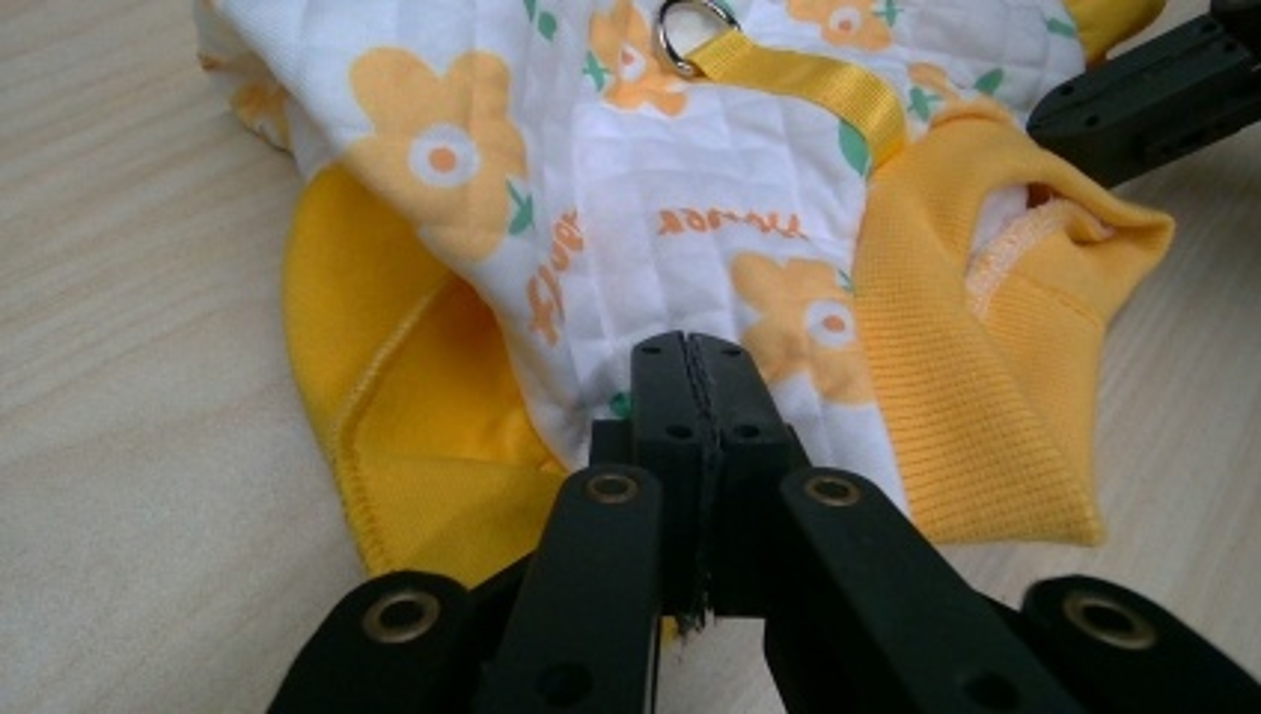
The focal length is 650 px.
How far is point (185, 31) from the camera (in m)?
0.14
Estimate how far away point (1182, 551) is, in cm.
13.6
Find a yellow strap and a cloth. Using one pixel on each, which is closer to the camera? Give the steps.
Yellow strap: pixel (733, 60), depth ≈ 13.0 cm
Cloth: pixel (566, 203), depth ≈ 10.1 cm
Comparison: 10.1 < 13.0
Closer to the camera: cloth
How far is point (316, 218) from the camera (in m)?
0.09
